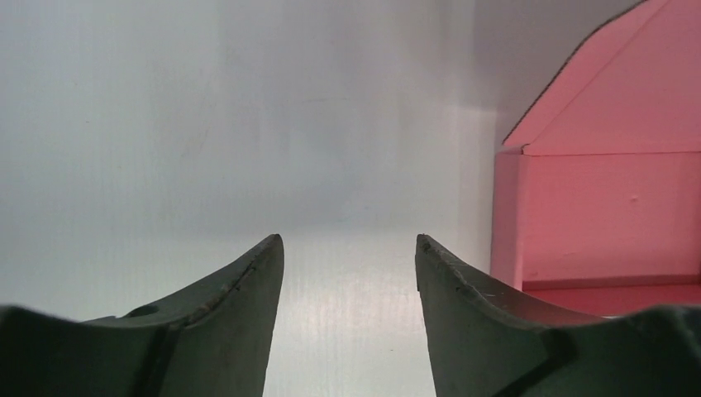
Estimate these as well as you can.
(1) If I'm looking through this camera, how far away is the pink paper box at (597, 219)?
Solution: 0.19 meters.
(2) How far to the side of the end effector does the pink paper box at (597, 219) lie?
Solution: Right by 0.14 meters.
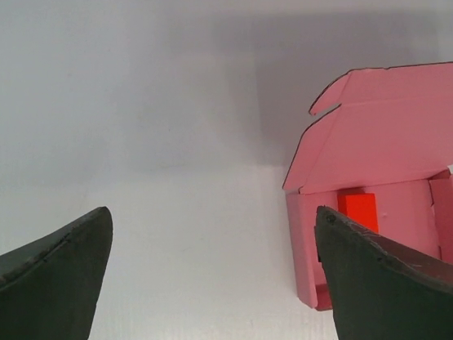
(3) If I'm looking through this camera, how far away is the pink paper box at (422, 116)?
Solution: 0.20 meters.
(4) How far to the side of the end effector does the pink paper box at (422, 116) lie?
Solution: Right by 0.12 meters.
